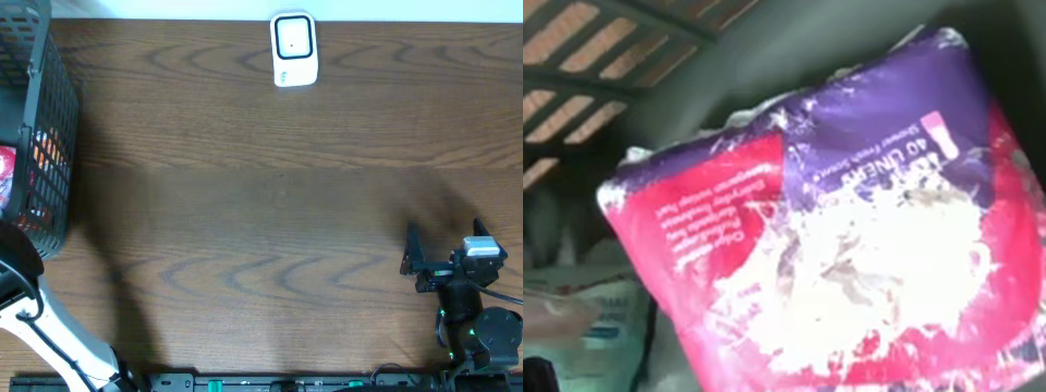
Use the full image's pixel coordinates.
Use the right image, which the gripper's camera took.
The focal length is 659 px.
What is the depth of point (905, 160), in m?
0.210
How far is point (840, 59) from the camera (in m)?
0.264
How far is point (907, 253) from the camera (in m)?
0.209
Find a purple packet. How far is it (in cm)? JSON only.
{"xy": [865, 245], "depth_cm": 20.9}
